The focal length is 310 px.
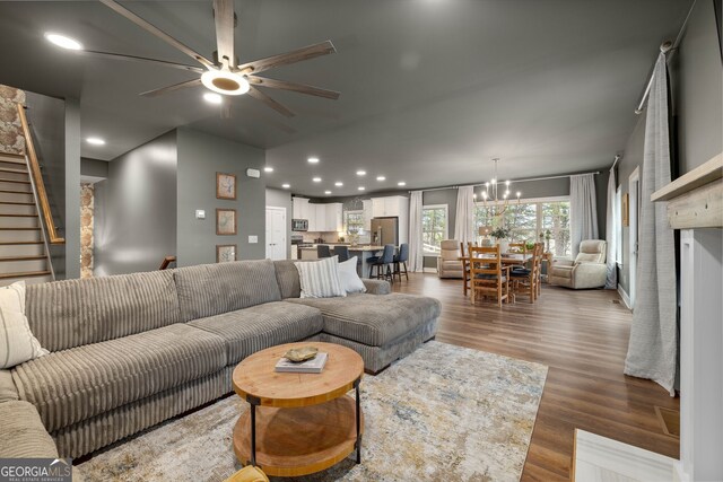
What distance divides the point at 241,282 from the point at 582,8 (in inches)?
132

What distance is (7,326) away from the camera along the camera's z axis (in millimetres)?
1620

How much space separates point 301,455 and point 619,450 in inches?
49.8

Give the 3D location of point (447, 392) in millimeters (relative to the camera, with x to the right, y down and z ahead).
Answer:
(627, 1098, 2213)

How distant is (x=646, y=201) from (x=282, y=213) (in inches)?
324

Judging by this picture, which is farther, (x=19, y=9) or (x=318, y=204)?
(x=318, y=204)

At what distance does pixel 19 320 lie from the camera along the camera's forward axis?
169 cm

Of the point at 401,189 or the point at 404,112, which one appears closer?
the point at 404,112

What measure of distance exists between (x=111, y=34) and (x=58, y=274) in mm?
2971

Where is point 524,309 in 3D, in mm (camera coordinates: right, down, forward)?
(2487, 1050, 4648)

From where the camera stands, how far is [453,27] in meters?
2.14

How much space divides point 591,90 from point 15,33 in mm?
4994

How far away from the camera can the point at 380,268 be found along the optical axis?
774cm

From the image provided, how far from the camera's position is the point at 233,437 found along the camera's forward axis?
1522 millimetres

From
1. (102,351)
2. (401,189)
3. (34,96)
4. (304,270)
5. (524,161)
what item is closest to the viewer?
(102,351)

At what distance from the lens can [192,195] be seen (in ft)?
14.2

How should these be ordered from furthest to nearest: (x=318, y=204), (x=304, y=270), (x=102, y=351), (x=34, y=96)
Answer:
(x=318, y=204) → (x=34, y=96) → (x=304, y=270) → (x=102, y=351)

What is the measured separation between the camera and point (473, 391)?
7.31 ft

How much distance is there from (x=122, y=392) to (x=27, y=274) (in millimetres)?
3264

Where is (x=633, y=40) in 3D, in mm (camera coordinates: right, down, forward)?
(2062, -1526, 2316)

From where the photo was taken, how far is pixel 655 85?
243cm

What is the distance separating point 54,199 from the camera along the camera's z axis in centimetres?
383

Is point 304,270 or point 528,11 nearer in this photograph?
point 528,11
